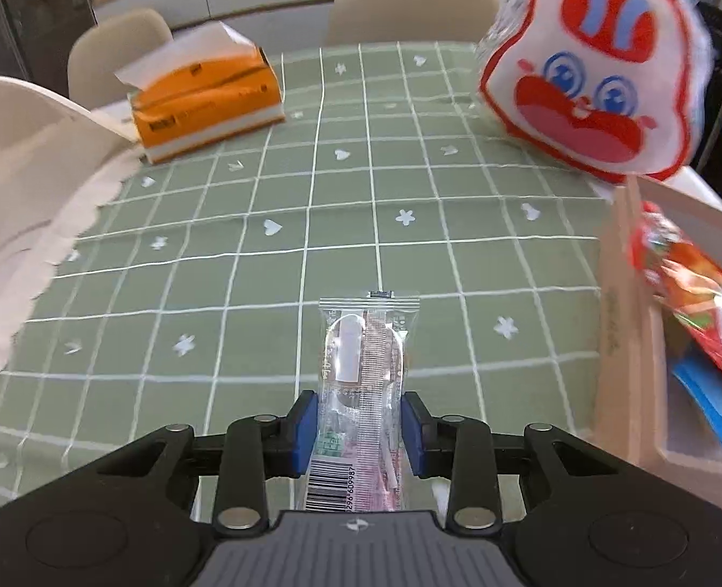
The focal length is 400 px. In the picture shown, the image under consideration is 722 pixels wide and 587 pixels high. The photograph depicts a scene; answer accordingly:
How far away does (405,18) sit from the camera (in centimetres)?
65.1

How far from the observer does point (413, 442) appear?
100 millimetres

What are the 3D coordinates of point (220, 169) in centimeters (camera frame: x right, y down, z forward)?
(-13.4, -11.9, 35.3)

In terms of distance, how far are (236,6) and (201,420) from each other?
48.91 inches

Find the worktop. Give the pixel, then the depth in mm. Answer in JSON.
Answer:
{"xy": [299, 211], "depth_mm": 303}

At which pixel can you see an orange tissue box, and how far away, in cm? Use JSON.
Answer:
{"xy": [202, 104], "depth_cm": 34.9}

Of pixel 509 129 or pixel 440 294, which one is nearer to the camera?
pixel 440 294

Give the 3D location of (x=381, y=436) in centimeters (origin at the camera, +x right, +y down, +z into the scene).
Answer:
(0.7, 4.9, 13.0)

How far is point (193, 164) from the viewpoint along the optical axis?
364mm

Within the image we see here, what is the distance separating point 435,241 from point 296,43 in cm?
110.5

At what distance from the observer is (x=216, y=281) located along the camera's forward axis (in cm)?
26.6

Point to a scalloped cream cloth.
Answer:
(4, 238)

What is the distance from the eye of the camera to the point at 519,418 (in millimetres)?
194

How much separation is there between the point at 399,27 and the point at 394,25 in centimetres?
1.2

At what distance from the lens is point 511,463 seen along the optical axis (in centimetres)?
8.2

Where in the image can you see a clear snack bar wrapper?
[366,367]

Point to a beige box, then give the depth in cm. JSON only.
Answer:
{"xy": [631, 329], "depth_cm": 17.0}

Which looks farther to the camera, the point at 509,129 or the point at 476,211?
the point at 509,129

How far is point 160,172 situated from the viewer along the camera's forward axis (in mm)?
363

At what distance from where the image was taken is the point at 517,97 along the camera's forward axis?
1.001 ft

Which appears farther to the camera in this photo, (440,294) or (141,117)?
(141,117)

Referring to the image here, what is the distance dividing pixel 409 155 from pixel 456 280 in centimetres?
14.7
